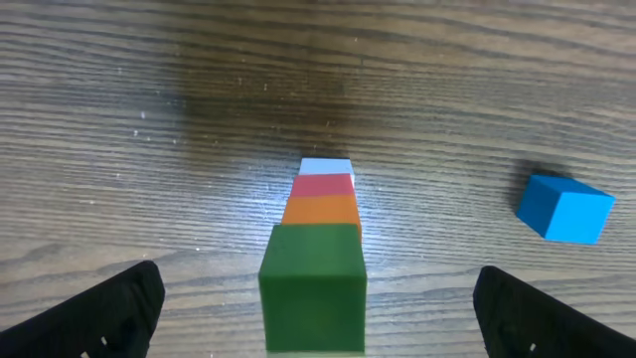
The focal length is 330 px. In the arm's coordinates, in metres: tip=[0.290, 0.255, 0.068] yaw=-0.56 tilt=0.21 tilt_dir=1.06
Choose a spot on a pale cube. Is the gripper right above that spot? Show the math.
Pale cube: pixel (327, 165)
Going straight down, the gripper lands at: (317, 282)
Error right in the image ~ 0.002 m
Error up in the image ~ 0.019 m
Image right, in the arm's axes = (cos(yaw), sin(yaw)) = (cos(-0.56), sin(-0.56)) = (0.847, -0.531)
Image up, in the arm's axes = (-sin(yaw), cos(yaw)) = (0.531, 0.847)
Move = error right * image right + error up * image up = 0.002 * (0.847, -0.531) + 0.019 * (0.531, 0.847) = (0.012, 0.015) m
New position = tip + move = (0.290, 0.255) + (0.012, 0.015) = (0.302, 0.270) m
Distance to move = sqrt(0.012**2 + 0.015**2) = 0.019 m
Lined up (within 0.02 m)? 0.019 < 0.02, so yes
